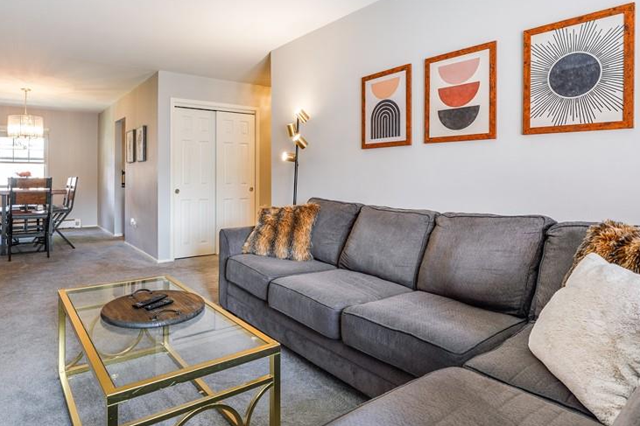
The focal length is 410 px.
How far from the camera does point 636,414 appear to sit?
685 millimetres

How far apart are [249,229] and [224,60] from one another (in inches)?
89.6

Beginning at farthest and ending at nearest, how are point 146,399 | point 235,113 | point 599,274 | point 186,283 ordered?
1. point 235,113
2. point 186,283
3. point 146,399
4. point 599,274

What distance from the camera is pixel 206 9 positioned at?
10.3 feet

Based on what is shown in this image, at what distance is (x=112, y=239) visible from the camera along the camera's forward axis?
21.1 ft

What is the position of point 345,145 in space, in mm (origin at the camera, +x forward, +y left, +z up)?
(3520, -197, 582)

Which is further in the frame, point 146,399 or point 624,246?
point 146,399

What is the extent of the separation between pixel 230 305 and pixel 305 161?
1574 mm

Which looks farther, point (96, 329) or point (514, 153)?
point (514, 153)

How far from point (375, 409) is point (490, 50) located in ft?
7.41

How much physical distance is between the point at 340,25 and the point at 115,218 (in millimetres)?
5347

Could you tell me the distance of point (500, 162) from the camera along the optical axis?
2.57 m

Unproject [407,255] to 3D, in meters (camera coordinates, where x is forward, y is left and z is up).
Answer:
(2.45, -0.49, -0.24)

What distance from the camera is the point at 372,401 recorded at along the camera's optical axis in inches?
45.8

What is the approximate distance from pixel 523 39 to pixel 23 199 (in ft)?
17.9

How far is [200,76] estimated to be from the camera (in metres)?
5.05

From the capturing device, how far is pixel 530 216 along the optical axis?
2118 mm

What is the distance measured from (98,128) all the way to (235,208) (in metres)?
4.25

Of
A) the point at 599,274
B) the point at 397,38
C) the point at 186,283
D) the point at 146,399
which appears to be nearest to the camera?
the point at 599,274

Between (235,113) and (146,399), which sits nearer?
(146,399)

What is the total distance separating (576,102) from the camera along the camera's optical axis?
88.8 inches

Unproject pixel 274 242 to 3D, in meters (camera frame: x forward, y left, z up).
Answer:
(3.04, 0.35, -0.22)

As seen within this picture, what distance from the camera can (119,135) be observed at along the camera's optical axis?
6.63 metres
